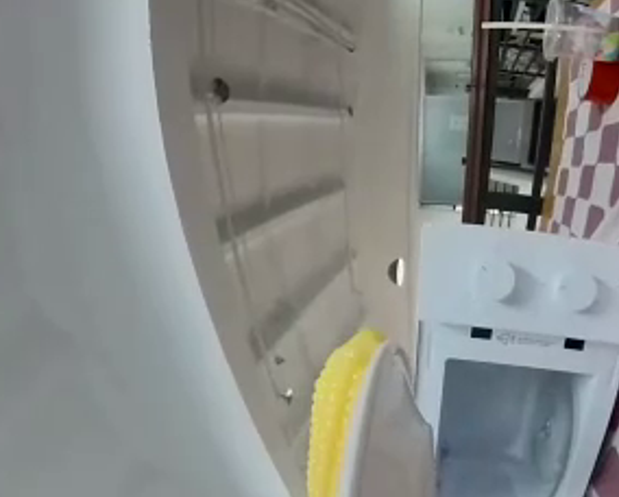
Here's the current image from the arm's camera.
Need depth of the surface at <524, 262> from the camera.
26.0 cm.
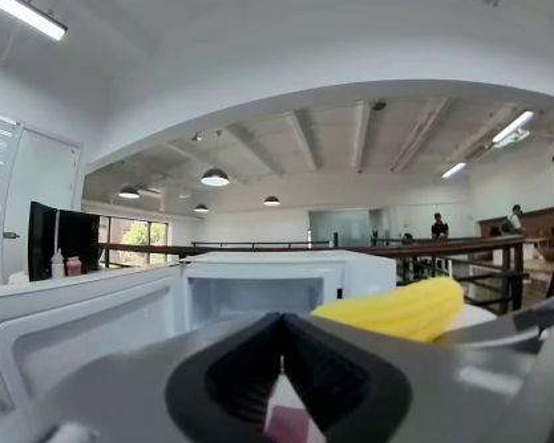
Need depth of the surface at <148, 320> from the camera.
27.1 cm.
